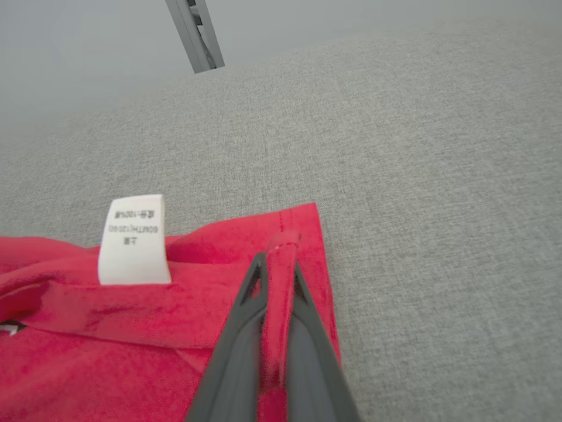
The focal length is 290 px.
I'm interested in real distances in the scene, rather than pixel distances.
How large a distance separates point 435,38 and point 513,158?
18.4 centimetres

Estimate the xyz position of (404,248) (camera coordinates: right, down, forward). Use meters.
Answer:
(0.056, 0.017, 0.133)

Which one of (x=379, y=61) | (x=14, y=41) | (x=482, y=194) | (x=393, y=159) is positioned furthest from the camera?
(x=14, y=41)

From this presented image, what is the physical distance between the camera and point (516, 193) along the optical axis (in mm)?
144

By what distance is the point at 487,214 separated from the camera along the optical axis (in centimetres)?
13.8

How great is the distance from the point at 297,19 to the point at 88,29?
1.266ft

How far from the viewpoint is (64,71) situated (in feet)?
1.87

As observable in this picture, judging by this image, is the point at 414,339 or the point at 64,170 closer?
the point at 414,339

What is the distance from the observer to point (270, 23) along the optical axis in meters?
0.56

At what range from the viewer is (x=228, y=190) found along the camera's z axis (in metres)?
0.17

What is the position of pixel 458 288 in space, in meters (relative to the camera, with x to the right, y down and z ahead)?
(0.072, 0.032, 0.118)

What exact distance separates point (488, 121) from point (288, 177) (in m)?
0.13

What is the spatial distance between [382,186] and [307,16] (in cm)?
52.7

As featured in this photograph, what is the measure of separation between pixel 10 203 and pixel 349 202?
0.806 ft

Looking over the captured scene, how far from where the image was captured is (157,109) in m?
0.27

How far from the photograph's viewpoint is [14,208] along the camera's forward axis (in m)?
0.20

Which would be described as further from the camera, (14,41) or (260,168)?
(14,41)

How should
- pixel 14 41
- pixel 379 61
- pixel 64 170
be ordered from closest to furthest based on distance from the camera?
pixel 64 170 → pixel 379 61 → pixel 14 41

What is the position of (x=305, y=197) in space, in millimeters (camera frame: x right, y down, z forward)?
(13, -7, 160)

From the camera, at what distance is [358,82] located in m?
0.24

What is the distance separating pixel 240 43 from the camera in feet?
1.93

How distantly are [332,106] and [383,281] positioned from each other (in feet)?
0.47

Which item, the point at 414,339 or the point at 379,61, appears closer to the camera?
the point at 414,339
